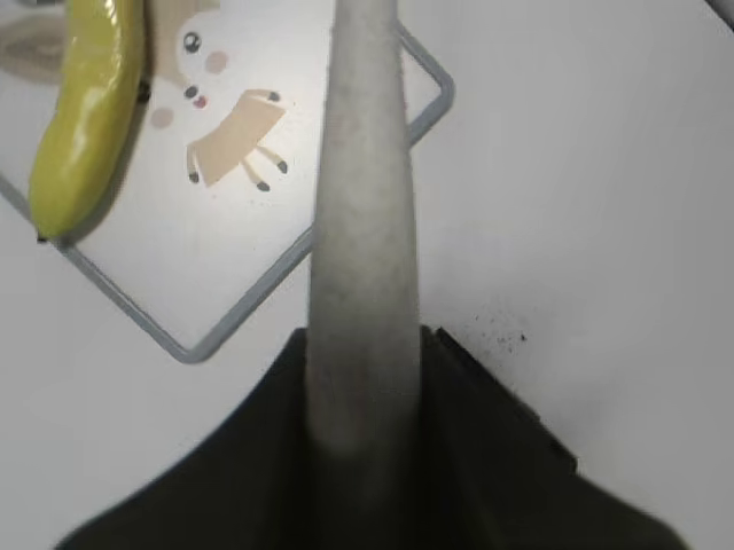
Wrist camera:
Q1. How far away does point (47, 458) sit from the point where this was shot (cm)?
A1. I'd estimate 33.4cm.

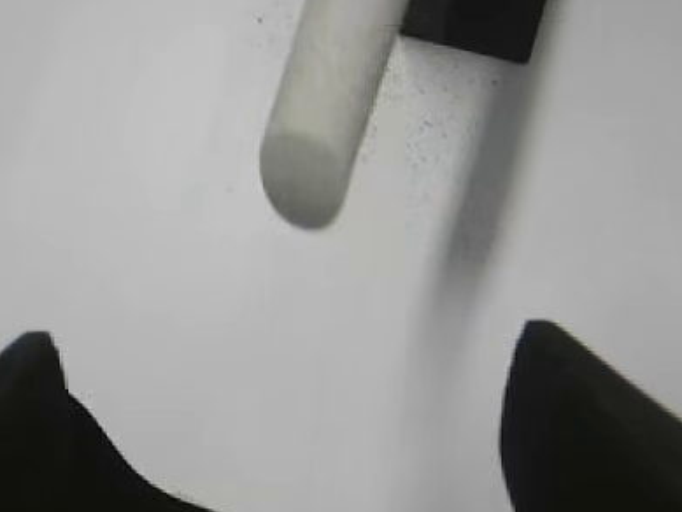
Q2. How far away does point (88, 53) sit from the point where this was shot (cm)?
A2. I'd estimate 32.6cm.

